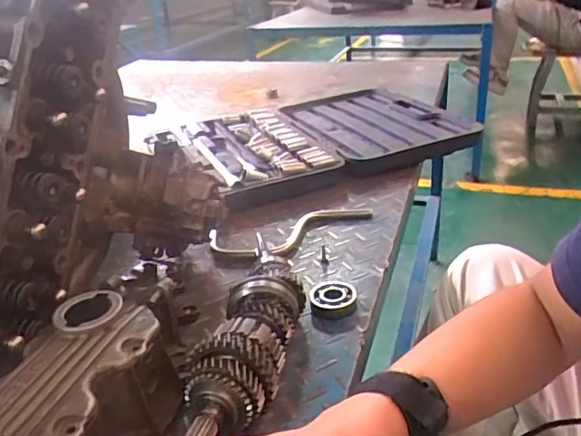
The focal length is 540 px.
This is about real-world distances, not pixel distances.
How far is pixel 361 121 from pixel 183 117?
0.478 metres

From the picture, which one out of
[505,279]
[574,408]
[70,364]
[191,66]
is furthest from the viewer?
[191,66]

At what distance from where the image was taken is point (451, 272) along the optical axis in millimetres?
715

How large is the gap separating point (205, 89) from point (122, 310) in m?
1.187

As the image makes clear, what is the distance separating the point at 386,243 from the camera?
73.5 cm

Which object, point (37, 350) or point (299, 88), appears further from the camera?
point (299, 88)

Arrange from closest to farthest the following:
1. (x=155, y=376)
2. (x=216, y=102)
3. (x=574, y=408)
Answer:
(x=155, y=376) < (x=574, y=408) < (x=216, y=102)

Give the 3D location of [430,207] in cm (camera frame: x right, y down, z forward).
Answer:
(47.1, -3.5, 183.3)

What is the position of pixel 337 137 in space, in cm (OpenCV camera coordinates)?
(9.1, -15.8, 106.1)

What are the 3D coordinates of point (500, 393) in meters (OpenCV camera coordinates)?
(0.166, 0.139, 0.432)

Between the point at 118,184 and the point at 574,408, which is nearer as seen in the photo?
the point at 574,408

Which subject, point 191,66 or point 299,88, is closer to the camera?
point 299,88

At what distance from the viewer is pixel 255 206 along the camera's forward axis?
0.860 meters

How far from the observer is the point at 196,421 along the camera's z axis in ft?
1.331

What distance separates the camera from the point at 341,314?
58.8 cm

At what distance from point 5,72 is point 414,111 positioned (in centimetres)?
90.6

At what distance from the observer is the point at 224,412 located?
41.8 cm

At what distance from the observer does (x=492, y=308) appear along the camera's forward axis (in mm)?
452

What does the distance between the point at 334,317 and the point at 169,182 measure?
0.247 m

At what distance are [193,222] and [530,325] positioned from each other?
0.390m

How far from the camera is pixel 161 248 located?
0.689 m

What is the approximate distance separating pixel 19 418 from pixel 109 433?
3.39 inches

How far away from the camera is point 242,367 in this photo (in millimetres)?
432
